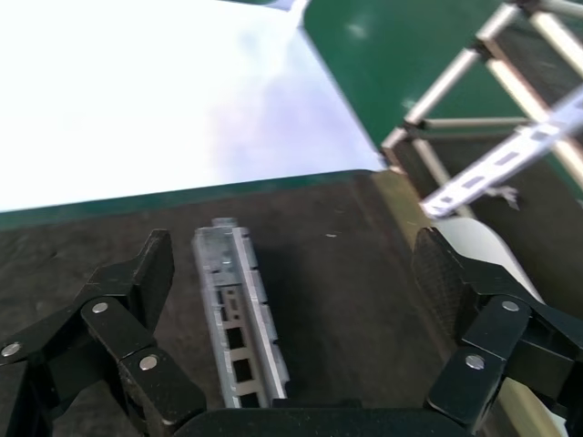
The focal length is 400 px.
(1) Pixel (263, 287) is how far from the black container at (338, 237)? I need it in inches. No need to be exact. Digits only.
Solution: 3
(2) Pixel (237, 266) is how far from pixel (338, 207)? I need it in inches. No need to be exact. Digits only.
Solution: 5
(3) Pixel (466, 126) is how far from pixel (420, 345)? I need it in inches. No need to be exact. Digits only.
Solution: 46
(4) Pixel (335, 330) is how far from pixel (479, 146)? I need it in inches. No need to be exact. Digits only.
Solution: 51
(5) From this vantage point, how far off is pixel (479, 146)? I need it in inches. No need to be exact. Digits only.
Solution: 54
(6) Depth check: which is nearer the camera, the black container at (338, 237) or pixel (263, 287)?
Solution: pixel (263, 287)
